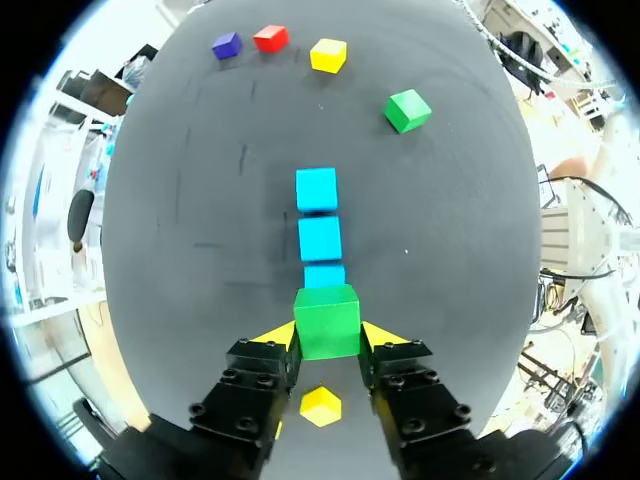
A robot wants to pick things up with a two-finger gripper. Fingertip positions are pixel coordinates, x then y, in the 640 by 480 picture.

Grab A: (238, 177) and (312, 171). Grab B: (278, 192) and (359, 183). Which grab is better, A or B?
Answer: B

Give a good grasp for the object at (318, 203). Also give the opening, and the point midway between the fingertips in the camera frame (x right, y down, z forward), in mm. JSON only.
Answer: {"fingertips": [[289, 196], [349, 194]], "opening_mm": 52, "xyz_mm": [-9, -42, 177]}

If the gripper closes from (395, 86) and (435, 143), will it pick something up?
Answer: Yes

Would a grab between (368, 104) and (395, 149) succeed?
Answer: No

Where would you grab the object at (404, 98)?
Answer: [[373, 109], [433, 119]]

